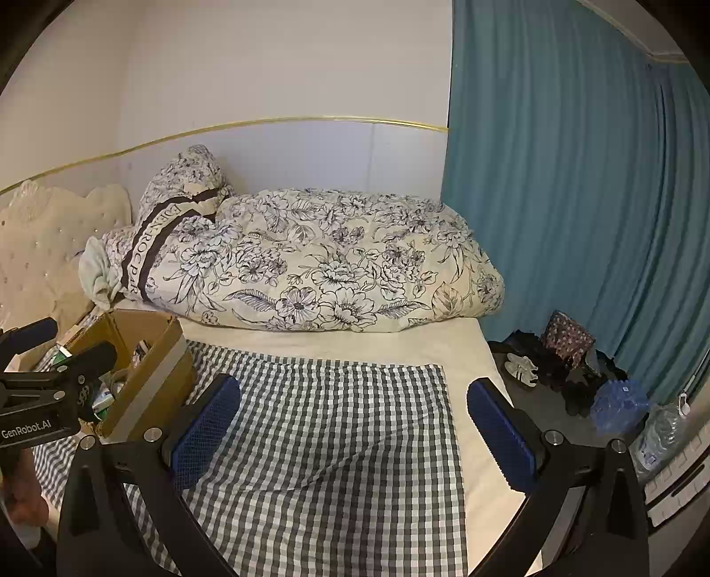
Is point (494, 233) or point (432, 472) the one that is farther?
point (494, 233)

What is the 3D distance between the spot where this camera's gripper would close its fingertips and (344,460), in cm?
31.2

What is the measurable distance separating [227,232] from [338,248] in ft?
1.029

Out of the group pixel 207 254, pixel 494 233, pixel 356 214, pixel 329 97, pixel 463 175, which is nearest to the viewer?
pixel 207 254

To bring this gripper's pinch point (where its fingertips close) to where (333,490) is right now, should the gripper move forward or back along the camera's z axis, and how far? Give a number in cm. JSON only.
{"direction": "forward", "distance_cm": 19.0}

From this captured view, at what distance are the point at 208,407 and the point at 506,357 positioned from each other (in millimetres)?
1617

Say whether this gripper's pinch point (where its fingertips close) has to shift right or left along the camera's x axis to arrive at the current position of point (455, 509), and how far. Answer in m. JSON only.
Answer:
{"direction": "right", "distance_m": 0.138}

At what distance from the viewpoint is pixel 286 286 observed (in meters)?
0.630

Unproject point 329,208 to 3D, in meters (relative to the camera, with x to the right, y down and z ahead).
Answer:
(-0.077, -0.276, 0.812)

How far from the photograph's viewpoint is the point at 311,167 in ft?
3.844

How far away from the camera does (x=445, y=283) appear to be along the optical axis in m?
0.672

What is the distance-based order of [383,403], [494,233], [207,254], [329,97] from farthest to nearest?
[494,233] → [329,97] → [207,254] → [383,403]

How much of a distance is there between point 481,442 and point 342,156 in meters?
1.198

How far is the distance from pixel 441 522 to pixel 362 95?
55.43 inches

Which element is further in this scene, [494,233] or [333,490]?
[494,233]

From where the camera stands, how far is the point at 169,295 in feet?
1.959

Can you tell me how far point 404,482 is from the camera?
329 mm

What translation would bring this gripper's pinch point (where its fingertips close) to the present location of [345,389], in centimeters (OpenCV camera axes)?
(-1.9, 13.4, 35.9)

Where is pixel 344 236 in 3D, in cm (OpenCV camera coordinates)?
(-3.1, -18.1, 79.9)

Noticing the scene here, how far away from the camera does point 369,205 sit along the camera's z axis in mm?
834

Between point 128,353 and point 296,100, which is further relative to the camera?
point 296,100

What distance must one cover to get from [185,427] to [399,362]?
532 millimetres

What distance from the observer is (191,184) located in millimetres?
819

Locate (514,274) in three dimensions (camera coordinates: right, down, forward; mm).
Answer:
(889, -128, 1336)

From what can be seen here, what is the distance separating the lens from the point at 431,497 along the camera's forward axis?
0.300 m

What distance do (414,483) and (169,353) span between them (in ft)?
1.456

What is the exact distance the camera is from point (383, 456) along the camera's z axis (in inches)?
14.45
